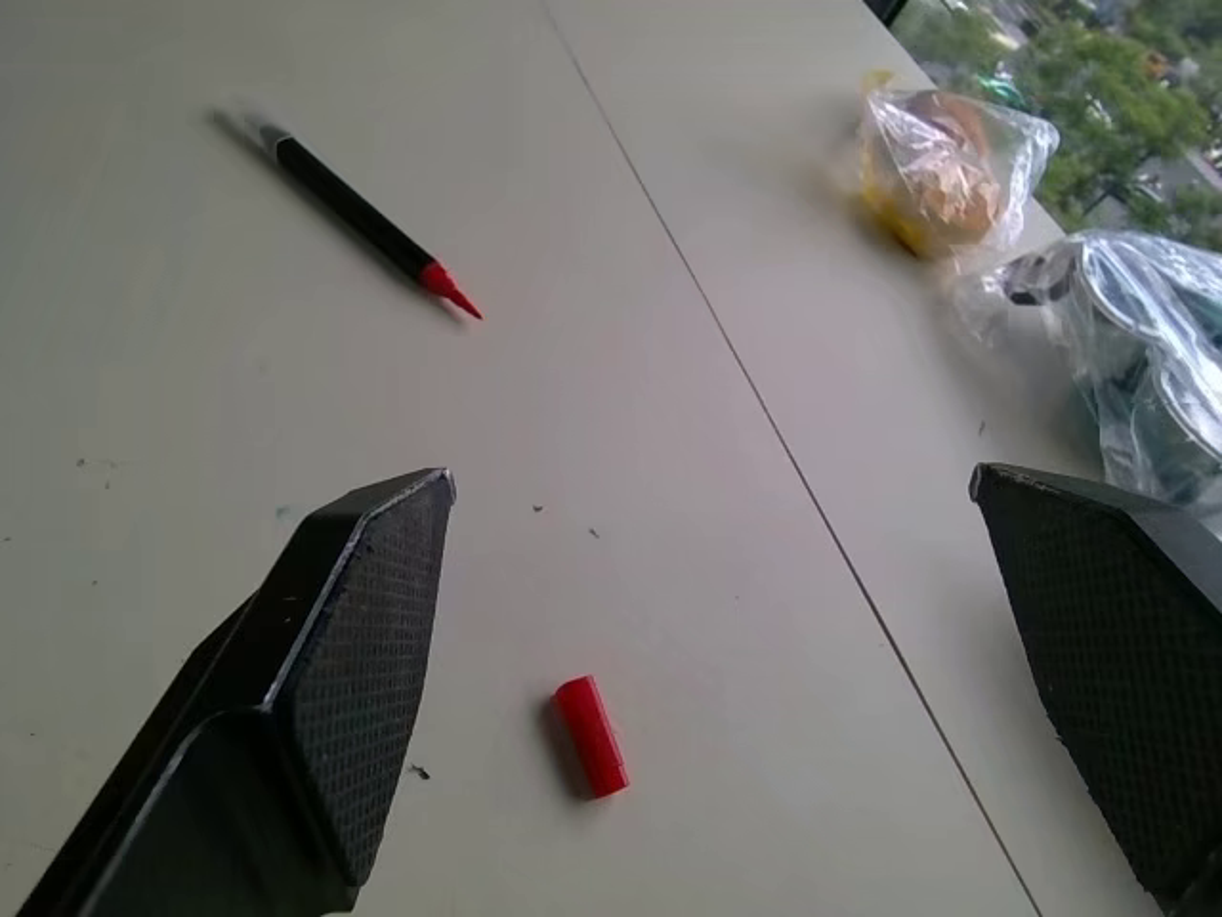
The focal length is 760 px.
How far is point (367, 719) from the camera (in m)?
0.07
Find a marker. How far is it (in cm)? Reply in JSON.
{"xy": [287, 151], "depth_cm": 29.2}
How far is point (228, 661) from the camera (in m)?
0.06
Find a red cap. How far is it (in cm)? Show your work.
Position in the image: (579, 702)
Opposite edges: (571, 681), (612, 794)
Size in the image = √((612 − 571)² + (794 − 681)²) = 120 px
Real size ≈ 3.1 cm
Depth = focal length × real size ÷ size in the image = 760 × 3.1 ÷ 120 = 19.6 cm
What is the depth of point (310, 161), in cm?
29.3
